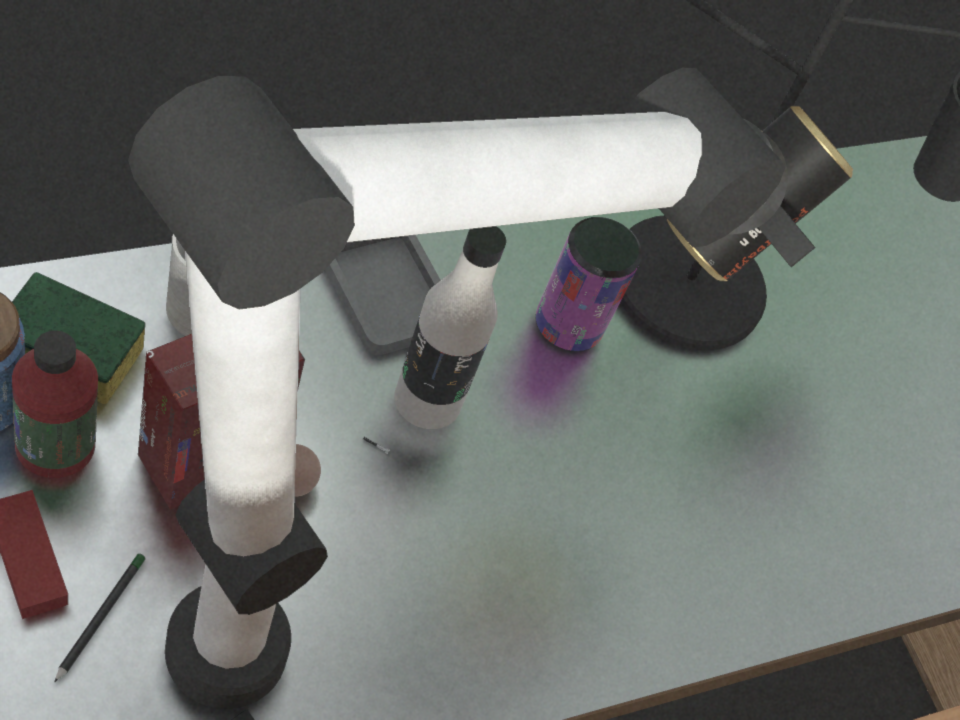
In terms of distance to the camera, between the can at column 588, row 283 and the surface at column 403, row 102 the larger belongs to the surface at column 403, row 102.
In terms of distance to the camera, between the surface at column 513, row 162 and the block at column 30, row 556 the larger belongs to the block at column 30, row 556.
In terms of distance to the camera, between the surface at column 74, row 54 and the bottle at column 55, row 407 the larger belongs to the surface at column 74, row 54.
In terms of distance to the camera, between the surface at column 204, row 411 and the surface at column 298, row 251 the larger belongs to the surface at column 204, row 411.
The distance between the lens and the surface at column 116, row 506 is 1.23 m.
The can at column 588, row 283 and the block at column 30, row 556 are 0.51 m apart.
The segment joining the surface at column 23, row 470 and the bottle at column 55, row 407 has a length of 0.11 m.
